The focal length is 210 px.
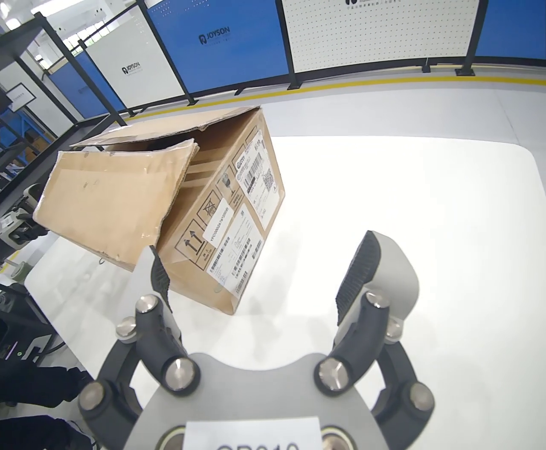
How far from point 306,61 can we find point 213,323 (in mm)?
2565

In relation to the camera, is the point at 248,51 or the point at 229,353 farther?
the point at 248,51

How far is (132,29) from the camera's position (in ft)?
7.420

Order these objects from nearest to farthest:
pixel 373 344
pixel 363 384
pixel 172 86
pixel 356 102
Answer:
1. pixel 373 344
2. pixel 363 384
3. pixel 356 102
4. pixel 172 86

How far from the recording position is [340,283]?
26.3cm

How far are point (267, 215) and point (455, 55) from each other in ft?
8.219

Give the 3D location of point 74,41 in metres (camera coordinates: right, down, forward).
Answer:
(-2.780, -2.652, 2.567)

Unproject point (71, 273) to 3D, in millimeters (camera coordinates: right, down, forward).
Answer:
(-438, 108, 441)

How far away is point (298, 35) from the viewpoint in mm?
1851

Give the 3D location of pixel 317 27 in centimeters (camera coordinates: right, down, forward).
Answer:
(45.9, -181.5, 174.7)

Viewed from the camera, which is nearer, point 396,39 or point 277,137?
point 277,137

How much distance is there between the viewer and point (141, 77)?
279.1cm

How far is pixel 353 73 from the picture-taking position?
197.8 cm

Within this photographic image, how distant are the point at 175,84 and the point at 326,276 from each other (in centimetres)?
347.3

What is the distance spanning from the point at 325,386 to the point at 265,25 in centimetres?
268.7

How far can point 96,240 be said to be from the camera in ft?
0.655

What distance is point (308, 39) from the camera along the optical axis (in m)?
1.858

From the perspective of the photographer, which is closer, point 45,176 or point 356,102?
point 45,176

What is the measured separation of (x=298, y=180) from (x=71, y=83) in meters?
4.520

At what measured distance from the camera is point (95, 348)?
1.038 feet

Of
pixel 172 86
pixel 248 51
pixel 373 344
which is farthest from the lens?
pixel 172 86

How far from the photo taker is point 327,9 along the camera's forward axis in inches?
63.44

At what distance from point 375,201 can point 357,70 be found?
232.6 cm
